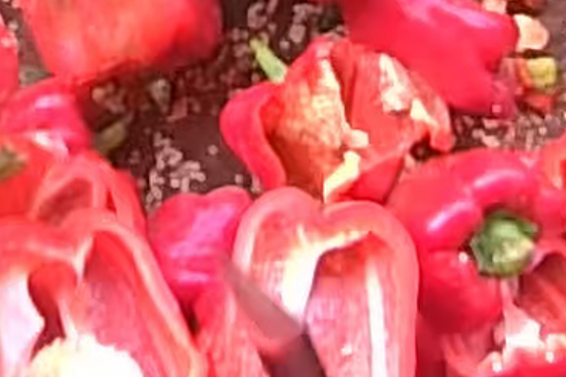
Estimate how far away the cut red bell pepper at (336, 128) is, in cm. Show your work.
Endpoints: (255, 192), (422, 81)
Actual size ≈ 11.1 cm
Size in pixels = √((422 − 255)² + (192 − 81)²) = 201 px
Focal length ≈ 1130 px
Distance = focal length × actual size / size in pixels = 1130 × 11.1 / 201 = 62.4 cm
